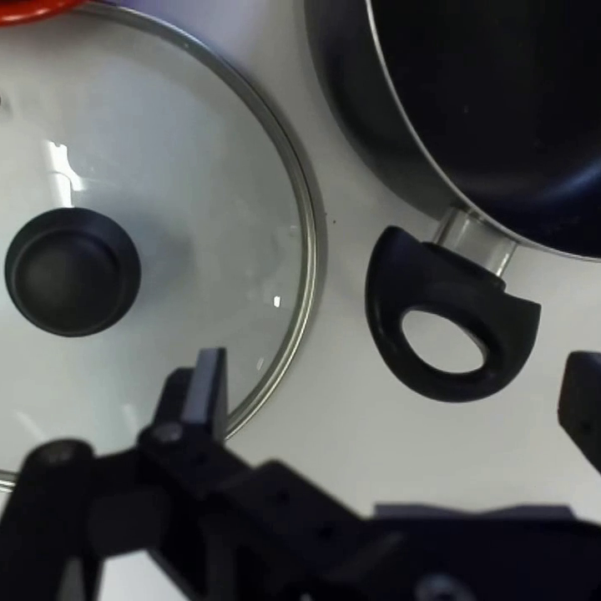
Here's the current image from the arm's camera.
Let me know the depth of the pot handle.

244 mm

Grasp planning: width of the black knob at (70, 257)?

56 mm

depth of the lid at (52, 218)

266 mm

